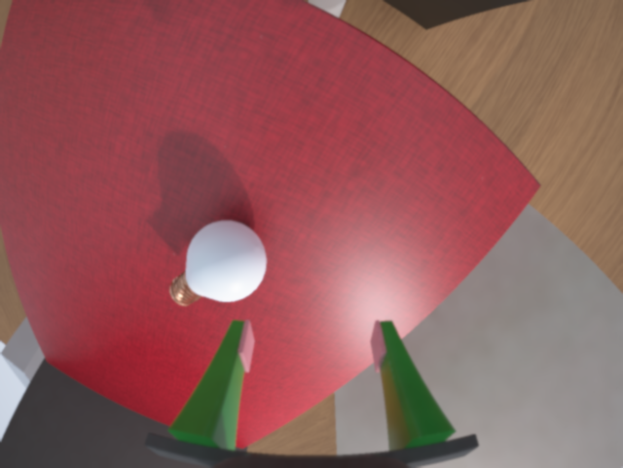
Comparing point (103, 125) with the bulb near (221, 264), the fingertips are nearer to the bulb near (221, 264).
Comparing point (54, 262) with point (506, 227), the fingertips are nearer to point (506, 227).
